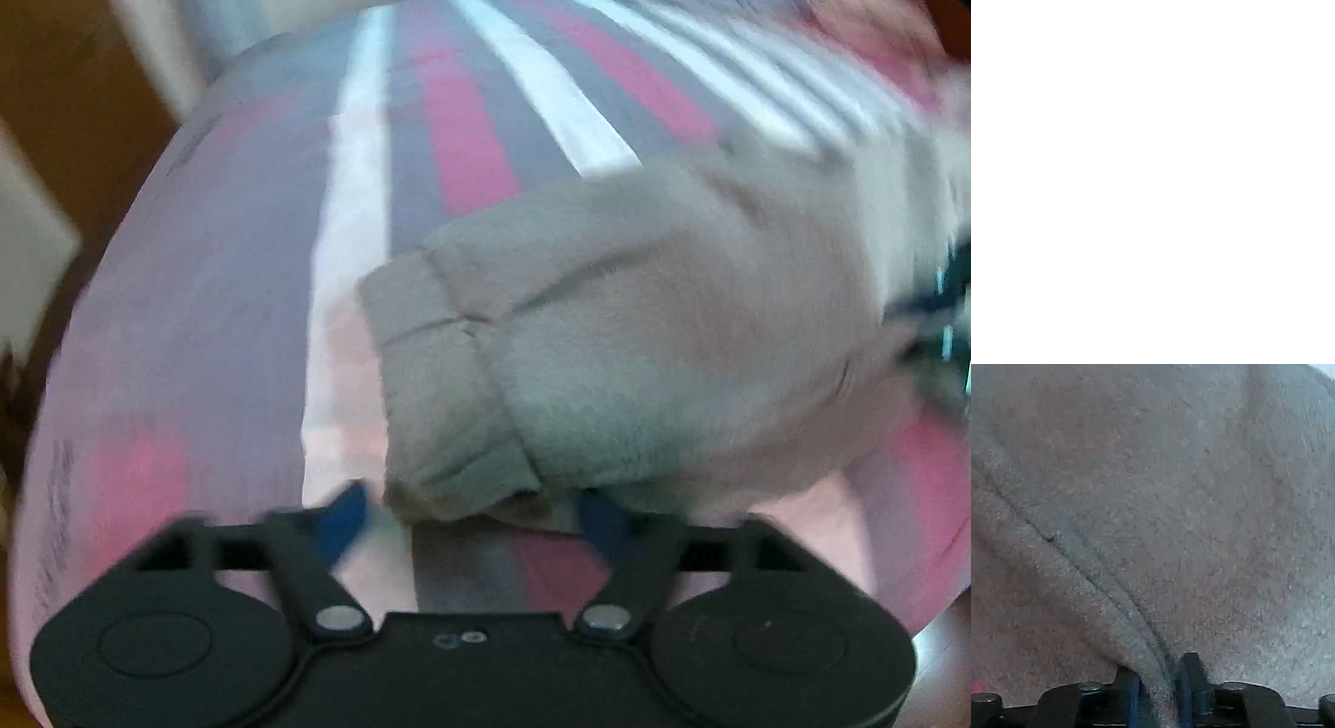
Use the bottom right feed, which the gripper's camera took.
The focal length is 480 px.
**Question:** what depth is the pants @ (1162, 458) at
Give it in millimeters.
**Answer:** I'd say 174 millimeters.

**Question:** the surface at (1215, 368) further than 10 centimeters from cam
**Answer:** Yes.

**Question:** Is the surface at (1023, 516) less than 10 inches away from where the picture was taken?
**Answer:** Yes.

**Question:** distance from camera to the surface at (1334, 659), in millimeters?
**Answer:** Roughly 137 millimeters from the viewpoint.

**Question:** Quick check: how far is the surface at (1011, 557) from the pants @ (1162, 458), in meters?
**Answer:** Just about 0.067 meters.

